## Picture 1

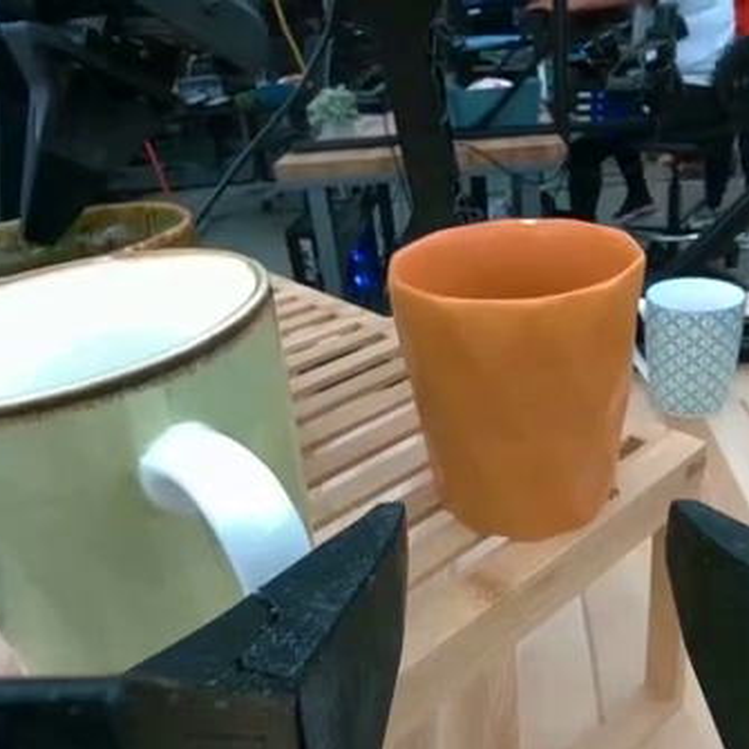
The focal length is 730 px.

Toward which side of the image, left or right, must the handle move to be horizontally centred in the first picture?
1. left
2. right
2
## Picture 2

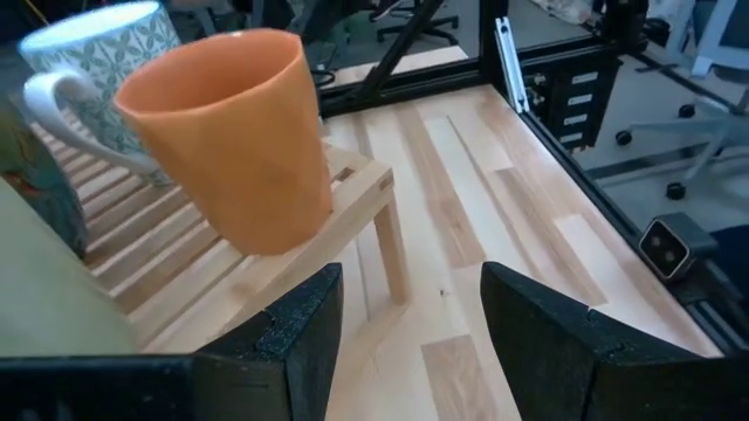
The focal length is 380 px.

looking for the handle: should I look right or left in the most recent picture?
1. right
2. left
2
